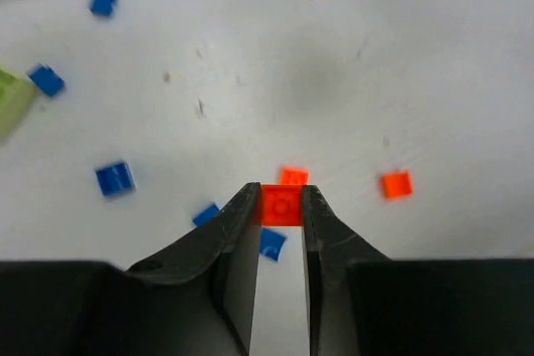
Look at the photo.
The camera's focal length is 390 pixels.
> What's the actual width across the blue brick @ <114, 177>?
~1.8 cm.
> What distance separates the blue brick @ <114, 177> from the camera?
~21.7 cm.
> Report the depth value at the lime-green brick @ <6, 94>.
~19.9 cm.
